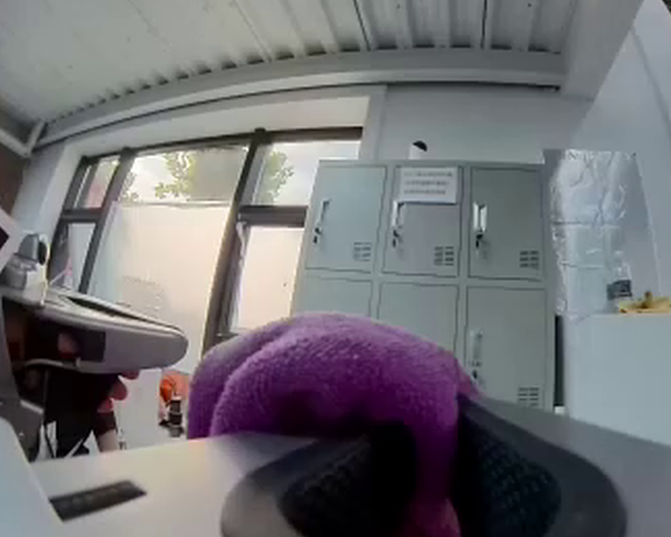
Of the spot at pixel (429, 110) and the spot at pixel (189, 241), the one sitting further away is the spot at pixel (189, 241).
Of the spot at pixel (299, 179) and the spot at pixel (514, 181), the one sitting further away is the spot at pixel (299, 179).
Of the spot at pixel (442, 297) and the spot at pixel (508, 19), the one sitting further away is the spot at pixel (508, 19).
A string stretched from the spot at pixel (189, 241) to the spot at pixel (442, 297) would measure 6.7 feet.
The range from the camera to the spot at pixel (396, 127) is 5.5 feet.
